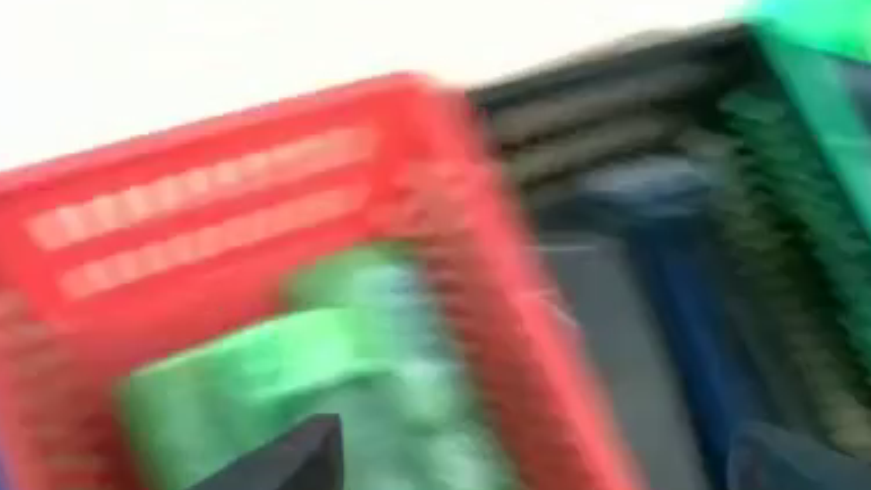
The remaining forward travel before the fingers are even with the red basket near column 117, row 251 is 92 millimeters.
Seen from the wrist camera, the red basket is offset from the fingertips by 102 millimeters to the left.
